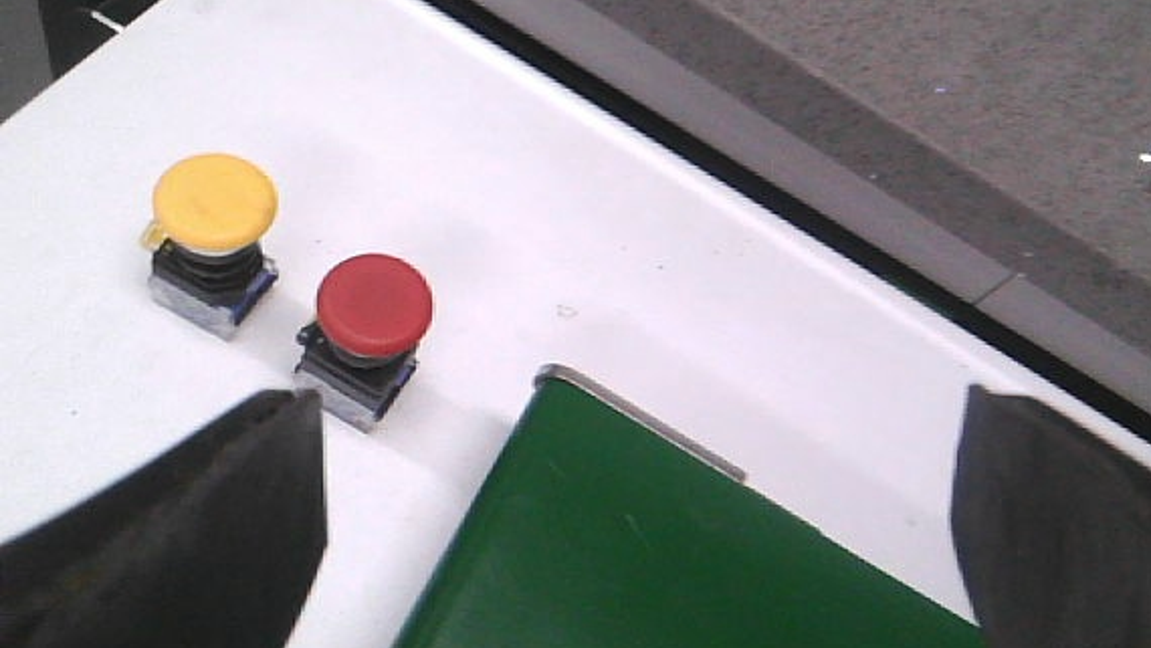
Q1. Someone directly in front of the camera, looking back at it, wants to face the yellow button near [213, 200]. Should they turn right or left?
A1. right

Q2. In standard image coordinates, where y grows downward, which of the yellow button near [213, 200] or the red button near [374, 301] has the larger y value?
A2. the red button

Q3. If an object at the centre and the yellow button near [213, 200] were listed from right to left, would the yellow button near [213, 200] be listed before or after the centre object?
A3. after

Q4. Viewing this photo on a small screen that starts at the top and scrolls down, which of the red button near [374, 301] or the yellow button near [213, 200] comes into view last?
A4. the red button

